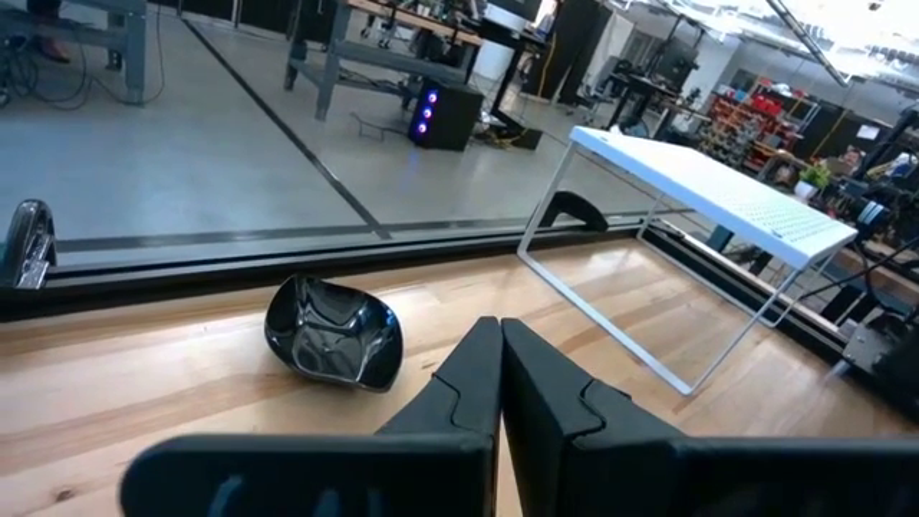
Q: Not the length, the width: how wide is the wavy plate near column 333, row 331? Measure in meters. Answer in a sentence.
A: Side to side, the width of the wavy plate near column 333, row 331 is about 0.085 meters.
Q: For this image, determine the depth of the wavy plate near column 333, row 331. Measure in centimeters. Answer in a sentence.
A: The wavy plate near column 333, row 331 sits 30.0 centimeters from the camera.
